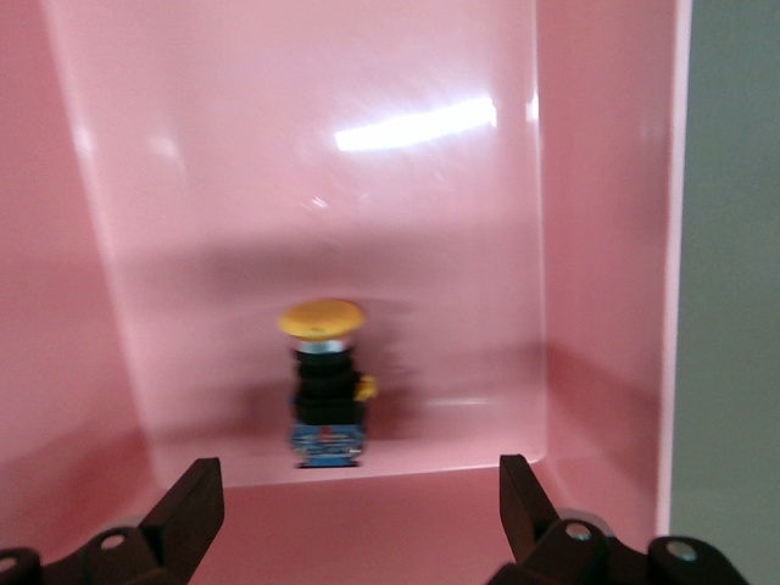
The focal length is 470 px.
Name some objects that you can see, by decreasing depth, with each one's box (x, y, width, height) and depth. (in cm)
pink plastic bin: [0, 0, 690, 585], 23.2 cm
yellow black toy figure: [279, 300, 98, 168], 22.4 cm

